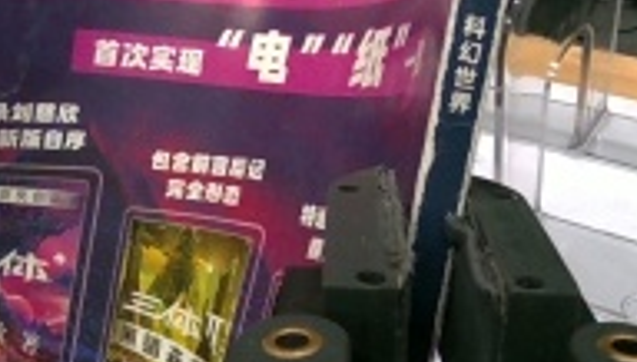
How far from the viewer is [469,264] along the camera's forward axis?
0.086 metres

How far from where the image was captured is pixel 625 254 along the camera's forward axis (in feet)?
1.010

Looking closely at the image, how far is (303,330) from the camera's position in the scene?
0.074 metres

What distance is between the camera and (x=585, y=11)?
31.4 centimetres

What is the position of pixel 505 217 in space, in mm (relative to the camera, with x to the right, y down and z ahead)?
(24, 5, 93)

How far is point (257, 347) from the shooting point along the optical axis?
7.2cm

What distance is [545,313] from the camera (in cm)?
7.5

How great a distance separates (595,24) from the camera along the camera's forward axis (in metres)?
0.334

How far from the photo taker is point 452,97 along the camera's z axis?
0.091m

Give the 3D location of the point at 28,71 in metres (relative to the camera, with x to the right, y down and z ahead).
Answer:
(-0.064, -0.024, 0.165)

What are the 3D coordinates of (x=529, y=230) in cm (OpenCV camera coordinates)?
(2.7, 0.6, 8.9)

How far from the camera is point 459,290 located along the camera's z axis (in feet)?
0.292
